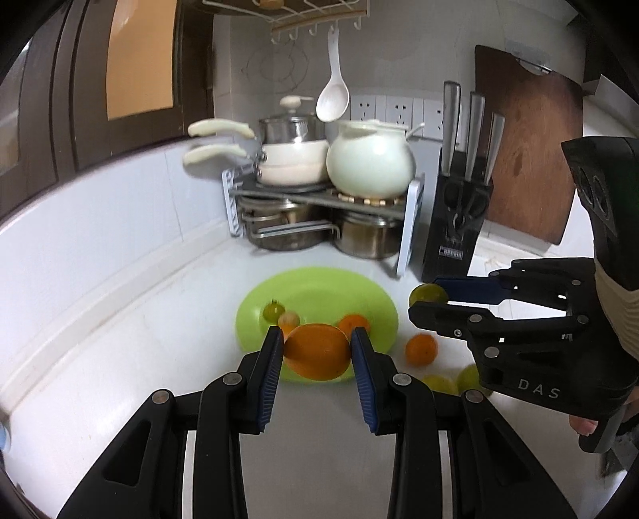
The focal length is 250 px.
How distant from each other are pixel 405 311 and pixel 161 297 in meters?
0.422

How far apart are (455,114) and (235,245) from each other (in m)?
0.504

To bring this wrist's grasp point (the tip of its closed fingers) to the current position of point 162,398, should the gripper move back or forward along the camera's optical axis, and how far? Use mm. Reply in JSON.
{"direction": "back", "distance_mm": 69}

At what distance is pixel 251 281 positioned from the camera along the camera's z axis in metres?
0.427

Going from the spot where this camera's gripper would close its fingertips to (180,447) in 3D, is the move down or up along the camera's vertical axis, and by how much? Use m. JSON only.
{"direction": "down", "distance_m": 0.022}

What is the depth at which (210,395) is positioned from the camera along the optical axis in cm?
6.7

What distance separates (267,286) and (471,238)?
0.340 meters

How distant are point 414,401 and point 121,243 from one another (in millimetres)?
482

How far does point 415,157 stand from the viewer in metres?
0.474

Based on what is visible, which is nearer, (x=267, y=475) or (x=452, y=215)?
(x=267, y=475)

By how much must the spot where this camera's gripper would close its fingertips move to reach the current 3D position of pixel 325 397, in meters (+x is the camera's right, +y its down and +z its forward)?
(0.009, 0.103, 0.112)

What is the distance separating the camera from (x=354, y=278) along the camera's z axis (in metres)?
0.397

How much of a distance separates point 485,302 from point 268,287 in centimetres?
31.2

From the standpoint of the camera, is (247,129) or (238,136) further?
(238,136)

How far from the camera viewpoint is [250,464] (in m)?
0.175

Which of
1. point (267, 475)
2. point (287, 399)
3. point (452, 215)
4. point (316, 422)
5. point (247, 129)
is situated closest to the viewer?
point (267, 475)

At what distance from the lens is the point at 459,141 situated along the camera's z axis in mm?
266

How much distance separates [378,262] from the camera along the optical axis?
18.52 inches

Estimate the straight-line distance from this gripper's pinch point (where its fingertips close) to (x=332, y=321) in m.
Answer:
0.211

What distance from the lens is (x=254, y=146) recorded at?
0.463 m

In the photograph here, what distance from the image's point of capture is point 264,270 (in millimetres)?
457

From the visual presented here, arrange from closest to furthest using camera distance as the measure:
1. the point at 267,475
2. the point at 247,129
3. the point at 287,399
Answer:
the point at 267,475 < the point at 287,399 < the point at 247,129

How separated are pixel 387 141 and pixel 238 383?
1.194ft

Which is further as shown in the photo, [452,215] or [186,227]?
[186,227]

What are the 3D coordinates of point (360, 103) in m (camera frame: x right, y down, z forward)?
(0.100, -0.386, 0.463)

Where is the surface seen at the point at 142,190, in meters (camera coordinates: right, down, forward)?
(-0.320, -0.147, 0.349)

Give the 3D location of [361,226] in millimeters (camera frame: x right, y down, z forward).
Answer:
(81, -81, 441)
